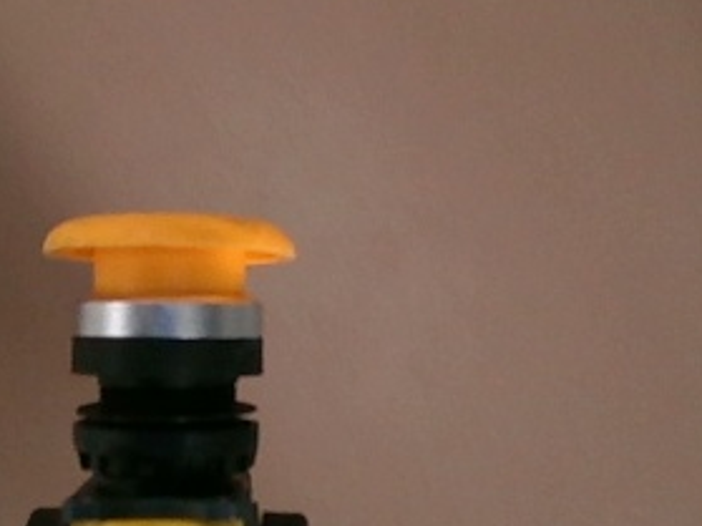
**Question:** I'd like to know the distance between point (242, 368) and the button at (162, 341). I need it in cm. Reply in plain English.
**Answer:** It's about 1.3 cm.

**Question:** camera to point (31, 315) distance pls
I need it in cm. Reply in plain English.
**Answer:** Approximately 42.6 cm.

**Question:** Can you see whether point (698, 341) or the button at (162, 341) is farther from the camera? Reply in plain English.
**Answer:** Farther: point (698, 341)

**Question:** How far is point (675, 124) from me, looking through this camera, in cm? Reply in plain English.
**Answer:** Roughly 47.0 cm.

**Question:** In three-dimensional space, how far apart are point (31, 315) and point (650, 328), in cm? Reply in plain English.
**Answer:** It comes to 28.7 cm.

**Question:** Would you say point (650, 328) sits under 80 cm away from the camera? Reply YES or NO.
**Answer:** YES

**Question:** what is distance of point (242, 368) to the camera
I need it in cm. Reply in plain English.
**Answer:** It's 14.0 cm away.

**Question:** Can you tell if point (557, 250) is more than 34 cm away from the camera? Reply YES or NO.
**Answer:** YES

